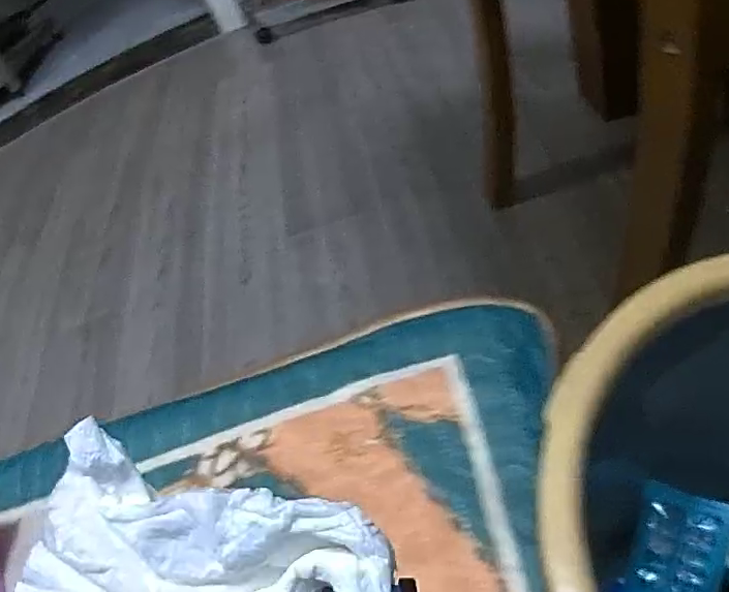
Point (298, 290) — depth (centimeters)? Looks like 74.4 centimeters.
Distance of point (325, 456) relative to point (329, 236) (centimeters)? 51.7 centimeters or so.
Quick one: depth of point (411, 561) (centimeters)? Its depth is about 25.4 centimeters.
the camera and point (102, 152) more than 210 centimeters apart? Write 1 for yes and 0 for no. 0
